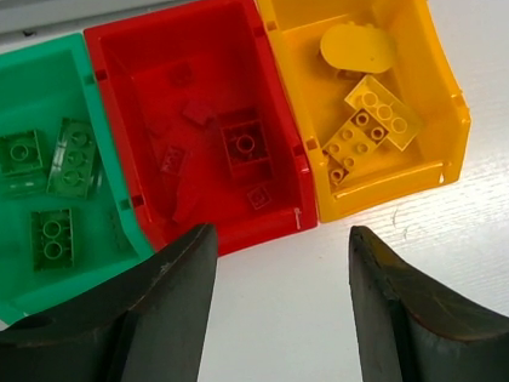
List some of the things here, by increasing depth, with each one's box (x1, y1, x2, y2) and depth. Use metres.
1. green toy block: [30, 210, 74, 272]; 0.361 m
2. yellow toy block: [324, 110, 388, 186]; 0.373 m
3. green toy block: [47, 119, 97, 199]; 0.377 m
4. red toy block: [171, 179, 201, 224]; 0.379 m
5. yellow toy block: [320, 23, 395, 73]; 0.379 m
6. red toy block: [247, 186, 271, 210]; 0.380 m
7. red toy block: [182, 99, 215, 129]; 0.384 m
8. red toy block: [161, 146, 188, 176]; 0.385 m
9. yellow toy block: [344, 75, 422, 150]; 0.388 m

